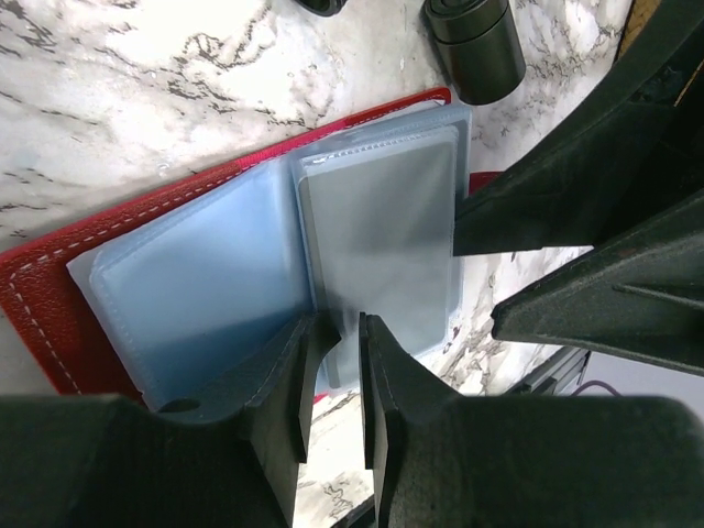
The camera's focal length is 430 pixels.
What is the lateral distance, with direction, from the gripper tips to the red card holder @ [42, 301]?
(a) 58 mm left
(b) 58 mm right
(a) 58 mm left
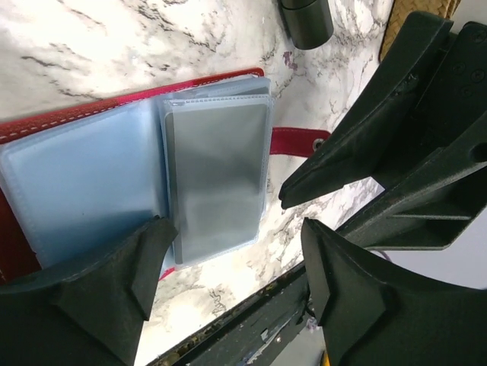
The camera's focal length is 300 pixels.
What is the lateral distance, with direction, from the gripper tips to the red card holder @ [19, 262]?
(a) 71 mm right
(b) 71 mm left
(b) 71 mm left
